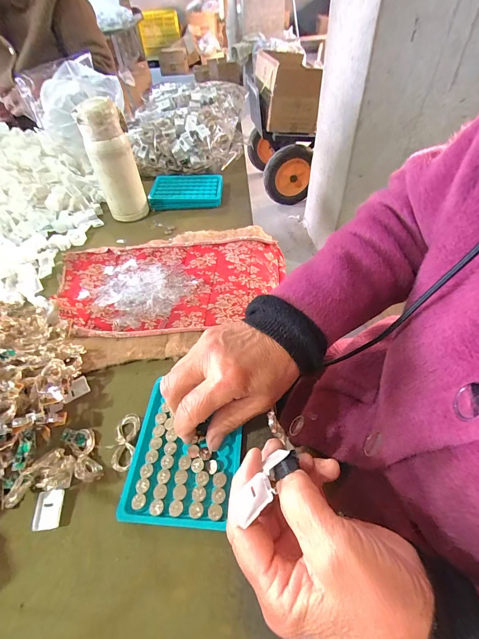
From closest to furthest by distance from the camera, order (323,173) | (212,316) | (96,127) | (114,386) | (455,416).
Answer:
(455,416) → (114,386) → (212,316) → (96,127) → (323,173)

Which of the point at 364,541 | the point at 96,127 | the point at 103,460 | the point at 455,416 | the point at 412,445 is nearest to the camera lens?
the point at 364,541

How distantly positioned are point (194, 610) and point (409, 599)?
144mm

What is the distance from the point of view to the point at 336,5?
3.241 feet

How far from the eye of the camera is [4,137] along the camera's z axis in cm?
57.5

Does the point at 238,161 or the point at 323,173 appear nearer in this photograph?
the point at 238,161

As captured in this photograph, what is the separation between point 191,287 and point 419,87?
1.046 m

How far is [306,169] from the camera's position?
5.670ft

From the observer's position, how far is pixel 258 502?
0.628ft

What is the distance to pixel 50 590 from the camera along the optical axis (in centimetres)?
22.1

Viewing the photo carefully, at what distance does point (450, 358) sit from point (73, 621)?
333 mm

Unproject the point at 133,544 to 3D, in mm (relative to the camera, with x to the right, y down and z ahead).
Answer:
(-82, 175, 235)

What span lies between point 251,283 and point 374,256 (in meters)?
0.167

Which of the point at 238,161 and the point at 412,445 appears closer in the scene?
the point at 412,445

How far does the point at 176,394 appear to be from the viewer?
0.815 feet

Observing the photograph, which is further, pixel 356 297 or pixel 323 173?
pixel 323 173

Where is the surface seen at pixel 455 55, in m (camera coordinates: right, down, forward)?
(0.630, -0.769, 0.882)

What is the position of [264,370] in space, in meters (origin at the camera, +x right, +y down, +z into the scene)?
(0.020, 0.040, 0.240)

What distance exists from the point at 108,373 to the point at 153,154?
0.484m

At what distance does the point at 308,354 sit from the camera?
0.860 feet

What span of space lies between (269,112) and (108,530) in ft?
5.779

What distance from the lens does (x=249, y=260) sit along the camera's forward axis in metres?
0.443

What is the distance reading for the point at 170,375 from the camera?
0.253 meters
